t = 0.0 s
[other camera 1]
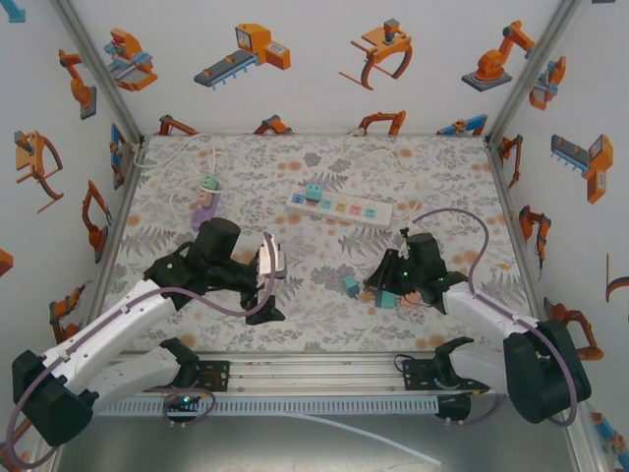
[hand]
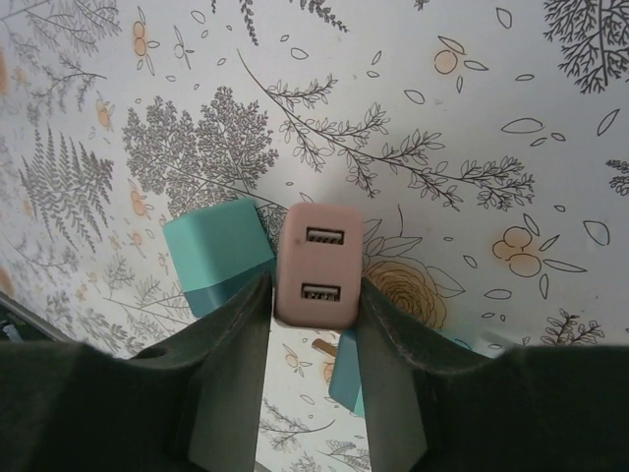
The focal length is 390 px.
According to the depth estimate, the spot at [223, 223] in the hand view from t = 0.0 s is 169 mm from the camera.
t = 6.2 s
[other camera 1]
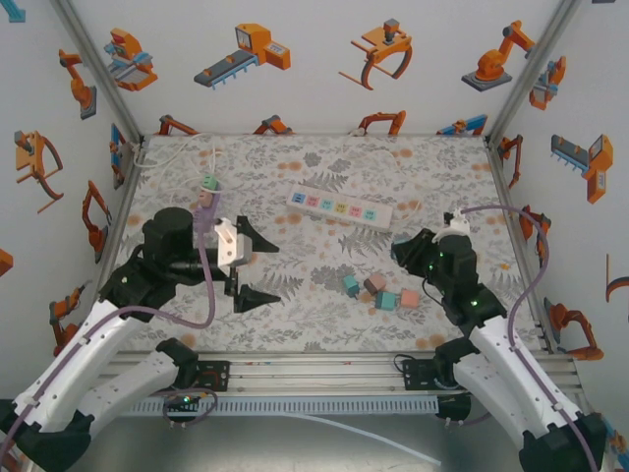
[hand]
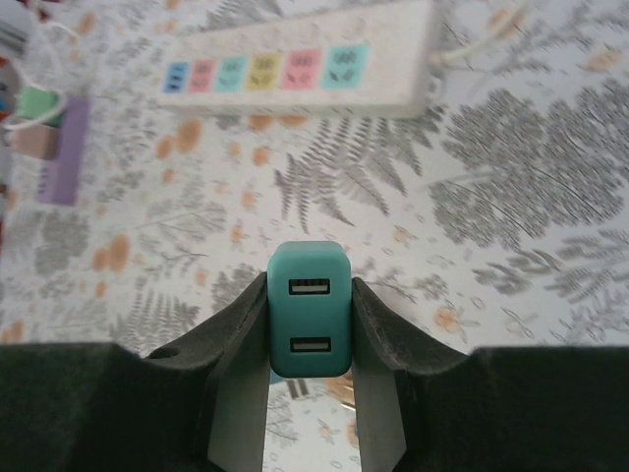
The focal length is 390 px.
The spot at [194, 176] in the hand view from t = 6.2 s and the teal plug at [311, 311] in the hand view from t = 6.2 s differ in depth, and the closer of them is the teal plug at [311, 311] in the hand view from t = 6.2 s.
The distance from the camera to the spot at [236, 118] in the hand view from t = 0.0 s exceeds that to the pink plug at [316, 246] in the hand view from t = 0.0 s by 56 mm.
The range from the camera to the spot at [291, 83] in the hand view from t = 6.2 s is 321 mm.
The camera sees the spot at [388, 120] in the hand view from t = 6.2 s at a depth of 301 mm.
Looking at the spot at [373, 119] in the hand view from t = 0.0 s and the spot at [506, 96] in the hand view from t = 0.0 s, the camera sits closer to the spot at [506, 96] in the hand view from t = 0.0 s.
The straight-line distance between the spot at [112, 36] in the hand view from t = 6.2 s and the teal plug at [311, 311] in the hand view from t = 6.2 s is 625 mm.
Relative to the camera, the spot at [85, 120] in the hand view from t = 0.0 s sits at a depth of 255 mm.
